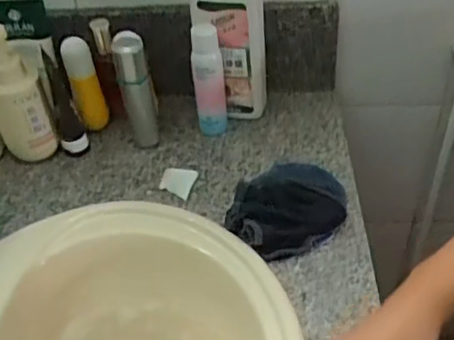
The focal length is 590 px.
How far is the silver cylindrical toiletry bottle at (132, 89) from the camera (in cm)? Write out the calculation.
Endpoints: (123, 31), (149, 148)
Actual size ~ 16.9 cm
Size in the image = sqrt((149 - 123)**2 + (148 - 31)**2) = 120 px
Distance = focal length * actual size / size in the image = 590 * 16.9 / 120 = 83.1 cm
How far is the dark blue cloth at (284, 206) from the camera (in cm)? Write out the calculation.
Endpoints: (225, 214), (346, 213)
Actual size ~ 15.7 cm
Size in the image = sqrt((346 - 225)**2 + (214 - 213)**2) = 121 px
Distance = focal length * actual size / size in the image = 590 * 15.7 / 121 = 76.6 cm
